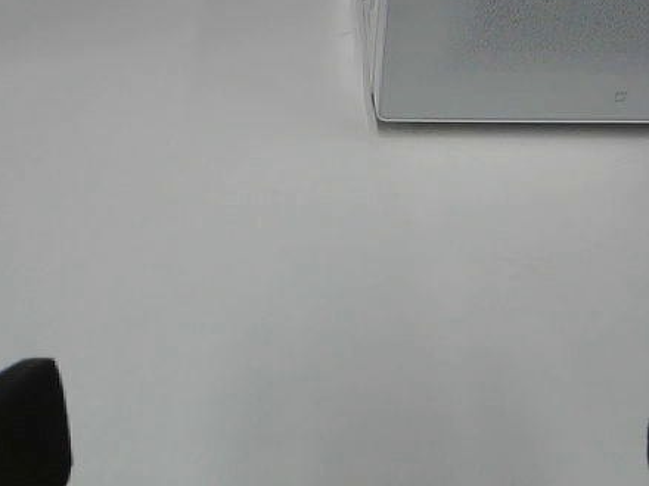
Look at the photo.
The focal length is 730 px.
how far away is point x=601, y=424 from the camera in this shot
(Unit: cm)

37.4 cm

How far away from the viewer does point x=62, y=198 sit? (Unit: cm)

48.8 cm

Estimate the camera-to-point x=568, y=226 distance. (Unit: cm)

46.0 cm

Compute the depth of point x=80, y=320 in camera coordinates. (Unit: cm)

42.5 cm

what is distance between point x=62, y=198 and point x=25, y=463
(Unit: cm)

40.4 cm

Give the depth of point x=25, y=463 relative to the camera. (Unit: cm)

11.0 cm

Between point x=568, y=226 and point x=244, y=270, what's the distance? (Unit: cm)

20.7 cm

